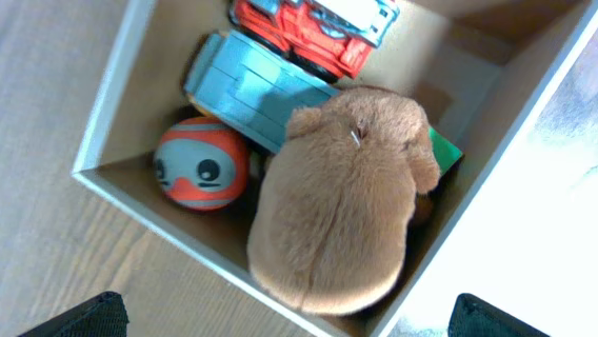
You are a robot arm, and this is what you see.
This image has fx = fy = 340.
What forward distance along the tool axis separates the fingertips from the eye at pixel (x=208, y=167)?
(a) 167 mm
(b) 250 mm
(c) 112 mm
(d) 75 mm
c
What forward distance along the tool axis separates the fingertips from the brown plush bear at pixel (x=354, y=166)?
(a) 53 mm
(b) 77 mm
a
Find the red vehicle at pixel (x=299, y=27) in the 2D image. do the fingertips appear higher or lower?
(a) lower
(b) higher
a
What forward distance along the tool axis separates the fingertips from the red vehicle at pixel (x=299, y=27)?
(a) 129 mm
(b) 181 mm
a
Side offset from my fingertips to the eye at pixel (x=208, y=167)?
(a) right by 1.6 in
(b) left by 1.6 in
b
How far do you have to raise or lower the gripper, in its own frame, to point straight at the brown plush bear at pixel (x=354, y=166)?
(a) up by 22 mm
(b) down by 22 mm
a
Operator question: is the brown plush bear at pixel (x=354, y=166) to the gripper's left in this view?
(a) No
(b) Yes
a
